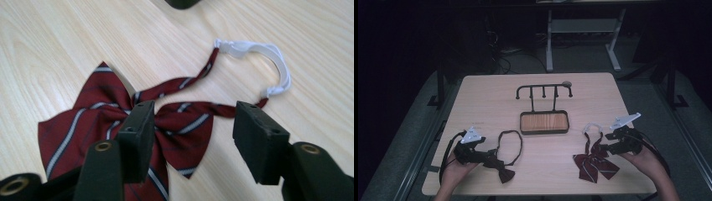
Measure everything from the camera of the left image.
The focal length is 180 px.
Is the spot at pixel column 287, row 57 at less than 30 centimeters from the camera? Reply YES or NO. YES.
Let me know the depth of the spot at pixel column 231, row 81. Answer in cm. Depth: 18.3 centimeters.
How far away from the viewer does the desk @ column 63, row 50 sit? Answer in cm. Estimated at 19.2 centimeters.
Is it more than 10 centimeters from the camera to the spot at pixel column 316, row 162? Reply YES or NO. NO.
